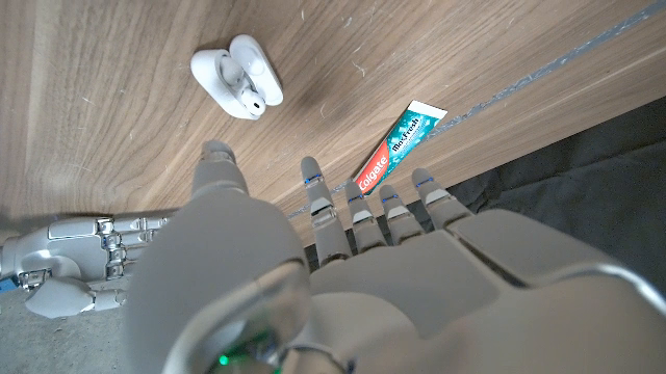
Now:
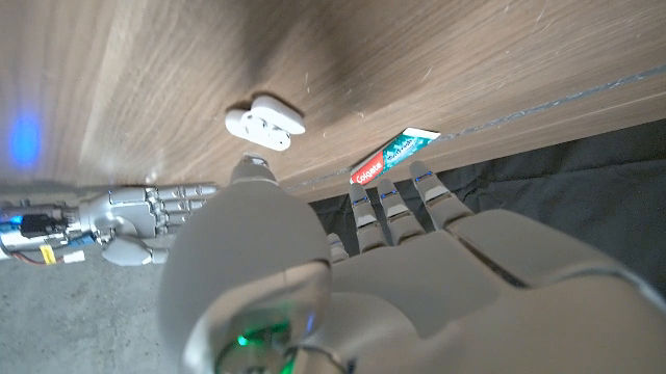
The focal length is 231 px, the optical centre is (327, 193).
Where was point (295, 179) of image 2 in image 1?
[289, 199]
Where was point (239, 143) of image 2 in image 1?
[223, 123]
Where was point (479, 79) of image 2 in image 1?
[488, 7]
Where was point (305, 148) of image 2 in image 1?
[300, 136]
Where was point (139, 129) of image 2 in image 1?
[95, 85]
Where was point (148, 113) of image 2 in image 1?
[103, 50]
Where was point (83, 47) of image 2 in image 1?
out of view
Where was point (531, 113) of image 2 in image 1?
[538, 80]
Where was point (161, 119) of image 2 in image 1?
[122, 65]
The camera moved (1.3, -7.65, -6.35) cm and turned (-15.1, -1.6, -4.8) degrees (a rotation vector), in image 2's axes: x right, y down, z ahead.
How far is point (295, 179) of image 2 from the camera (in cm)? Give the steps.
Match in image 1: (289, 199)
Lens distortion: small
Without the rotation = (289, 199) rotated by (15.1, 1.6, 4.8) degrees = (297, 134)
Parallax in y = 134 - 179 = -45 px
Pixels from centre = 134 - 193 = -59 px
Depth = (focal length * move down - pixels from centre * move ahead) / parallax = (231 * (-7.65) - (-59) * (-6.35)) / (-45) = (-1767.15 - 374.65) / (-45) = -2141.8 / (-45) = 47.6 cm
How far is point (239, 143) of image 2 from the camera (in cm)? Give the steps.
Match in image 1: (223, 123)
Lens distortion: small
Without the rotation = (223, 123) rotated by (15.1, 1.6, 4.8) degrees = (227, 41)
Parallax in y = 41 - 143 = -102 px
Pixels from centre = 41 - 193 = -152 px
Depth = (focal length * move down - pixels from centre * move ahead) / parallax = (231 * (-7.65) - (-152) * (-6.35)) / (-102) = (-1767.15 - 965.2) / (-102) = -2732.35 / (-102) = 26.8 cm
